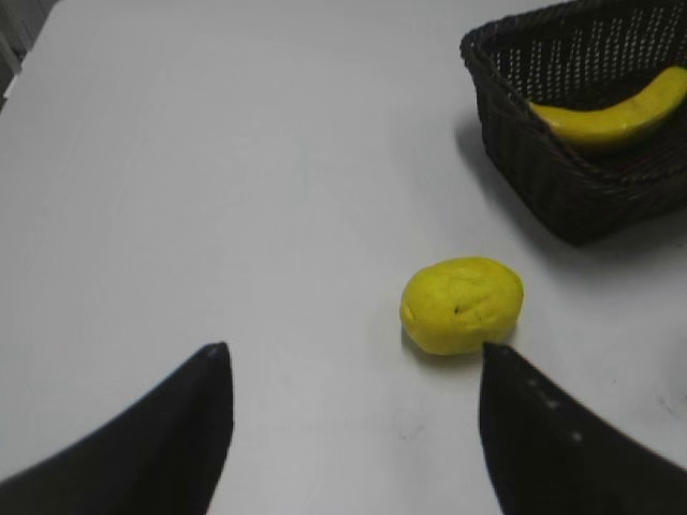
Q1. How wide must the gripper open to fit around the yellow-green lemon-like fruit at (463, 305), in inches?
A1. I'd estimate 3.0 inches.

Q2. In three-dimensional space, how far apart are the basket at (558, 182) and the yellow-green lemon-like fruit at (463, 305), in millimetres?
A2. About 115 millimetres.

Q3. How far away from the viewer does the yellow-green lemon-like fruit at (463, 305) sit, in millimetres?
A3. Roughly 325 millimetres.

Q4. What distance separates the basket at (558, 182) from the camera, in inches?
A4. 14.3 inches from the camera.

